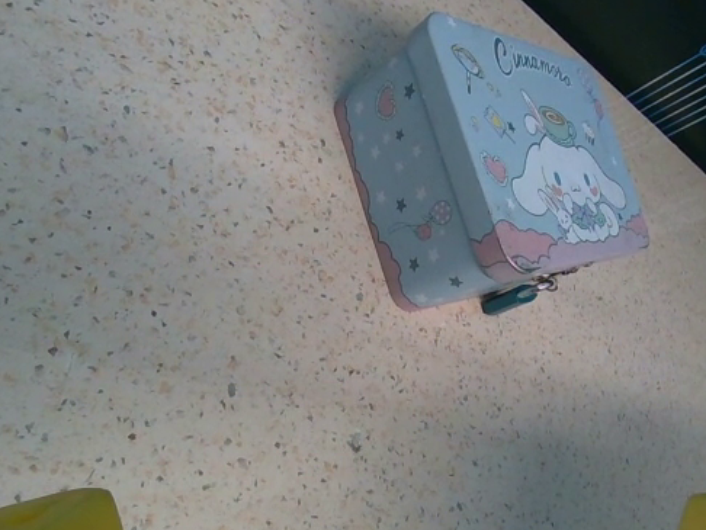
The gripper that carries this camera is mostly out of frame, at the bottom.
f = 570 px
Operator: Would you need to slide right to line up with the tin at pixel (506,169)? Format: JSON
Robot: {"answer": true}
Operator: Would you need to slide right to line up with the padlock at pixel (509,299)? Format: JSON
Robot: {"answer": true}
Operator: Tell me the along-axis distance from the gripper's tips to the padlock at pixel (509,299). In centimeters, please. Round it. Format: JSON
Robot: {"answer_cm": 24}
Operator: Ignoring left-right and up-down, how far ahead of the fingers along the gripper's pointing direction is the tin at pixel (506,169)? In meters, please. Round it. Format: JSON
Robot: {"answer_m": 0.20}
